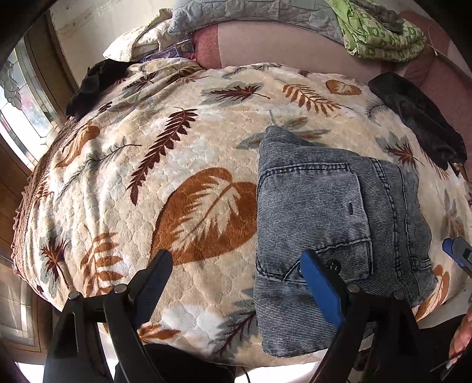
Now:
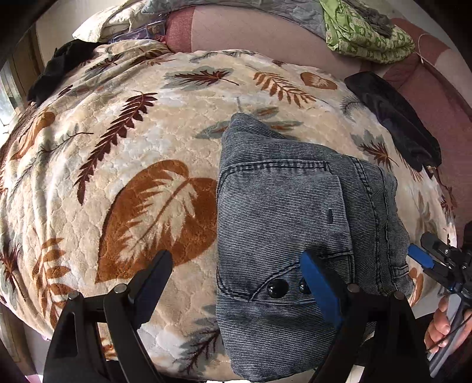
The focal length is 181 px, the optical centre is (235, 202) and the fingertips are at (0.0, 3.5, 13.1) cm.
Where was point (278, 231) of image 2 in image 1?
[306, 221]
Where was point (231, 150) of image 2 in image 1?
[267, 157]
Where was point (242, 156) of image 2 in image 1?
[276, 162]
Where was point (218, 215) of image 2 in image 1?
[258, 210]
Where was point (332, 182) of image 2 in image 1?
[351, 180]
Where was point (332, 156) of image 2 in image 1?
[353, 158]
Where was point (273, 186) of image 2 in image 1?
[302, 185]
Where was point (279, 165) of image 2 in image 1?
[307, 168]
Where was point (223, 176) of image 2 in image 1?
[261, 179]
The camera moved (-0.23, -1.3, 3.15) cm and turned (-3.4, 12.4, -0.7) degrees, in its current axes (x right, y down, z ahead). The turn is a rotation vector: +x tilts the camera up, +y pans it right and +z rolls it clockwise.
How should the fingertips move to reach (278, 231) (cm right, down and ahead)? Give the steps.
Same point in image 1: (306, 221)
Lens distortion: small
Corrected for the turn = (306, 221) rotated by (3.4, -12.4, 0.7) degrees = (263, 210)
Parallax in y = 210 − 231 = -21 px
Pixels from centre = 210 − 202 = 8 px
Depth = (focal length × move down − pixels from centre × move ahead) ÷ parallax = (181 × (-1.3) − 8 × 3.15) ÷ (-21) = (-235.3 − 25.2) ÷ (-21) = -260.5 ÷ (-21) = 12.4 cm
Right of the camera = (x − centre x) × depth ÷ focal length = (278 − 235) × 12.4 ÷ 181 = 2.9 cm
Down from the camera = (y − centre y) × depth ÷ focal length = (231 − 202) × 12.4 ÷ 181 = 2.0 cm
From the fingertips = (right, down, depth) − fingertips = (2.9, 2.0, 12.4) − (0.0, 3.5, 13.1) = (2.9, -1.5, -0.7) cm
Between the fingers? maybe
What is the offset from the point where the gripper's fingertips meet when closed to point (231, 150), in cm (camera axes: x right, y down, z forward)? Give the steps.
Same point in image 1: (267, 157)
Lens distortion: small
Corrected for the turn = (267, 157) rotated by (3.4, -12.4, 0.7) degrees = (228, 146)
Parallax in y = 146 − 150 = -4 px, too small to triangulate
Depth by eye ≈ 15.4 cm
Right of the camera ≈ -0.3 cm
Down from the camera ≈ -4.6 cm
From the fingertips = (right, down, depth) − fingertips = (-0.3, -4.6, 15.4) − (0.0, 3.5, 13.1) = (-0.3, -8.1, 2.3) cm
Between the fingers? no
